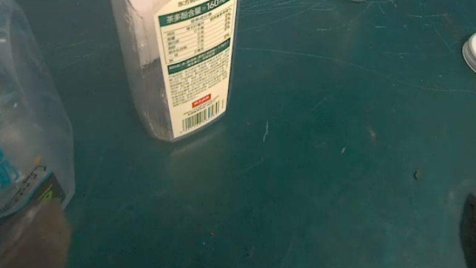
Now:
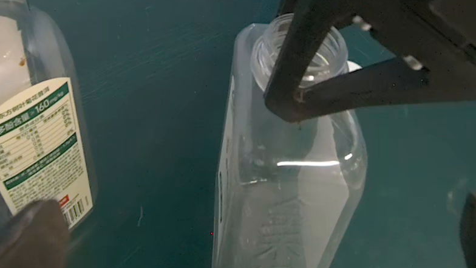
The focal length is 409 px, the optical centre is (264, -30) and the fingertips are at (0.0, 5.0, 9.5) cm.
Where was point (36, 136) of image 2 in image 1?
[201, 31]
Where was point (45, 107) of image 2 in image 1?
[214, 6]
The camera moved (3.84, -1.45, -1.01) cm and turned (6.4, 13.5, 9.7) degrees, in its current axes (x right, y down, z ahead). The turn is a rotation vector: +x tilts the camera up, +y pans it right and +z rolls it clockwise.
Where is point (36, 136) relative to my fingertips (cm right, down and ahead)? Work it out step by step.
In image 1: (201, 31)
Lens distortion: small
Corrected for the turn = (201, 31) rotated by (-6.4, -13.5, -9.7) degrees = (111, 104)
Disparity in x = 111 - 36 = 75 px
Pixels from centre = 111 - 264 = -153 px
Depth = (focal length * move right - pixels from centre * move ahead) / disparity = (409 * 3.84 - (-153) * (-1.01)) / 75 = (1570.56 - 154.53) / 75 = 1416.03 / 75 = 18.9 cm
Right of the camera ≈ -10.5 cm
Down from the camera ≈ 7.1 cm
Offset = (right, down, depth) - fingertips = (-10.5, 7.1, 18.9) - (0.0, 5.0, 9.5) = (-10.5, 2.1, 9.4) cm
Would closing now pinch that exact spot? no
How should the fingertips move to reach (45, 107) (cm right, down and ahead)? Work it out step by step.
In image 1: (214, 6)
Lens distortion: small
Corrected for the turn = (214, 6) rotated by (-6.4, -13.5, -9.7) degrees = (121, 73)
Disparity in x = 121 - 45 = 76 px
Pixels from centre = 121 - 264 = -143 px
Depth = (focal length * move right - pixels from centre * move ahead) / disparity = (409 * 3.84 - (-143) * (-1.01)) / 76 = (1570.56 - 144.43) / 76 = 1426.13 / 76 = 18.8 cm
Right of the camera ≈ -10.1 cm
Down from the camera ≈ 5.8 cm
Offset = (right, down, depth) - fingertips = (-10.1, 5.8, 18.8) - (0.0, 5.0, 9.5) = (-10.1, 0.8, 9.3) cm
Would closing now pinch that exact spot? no
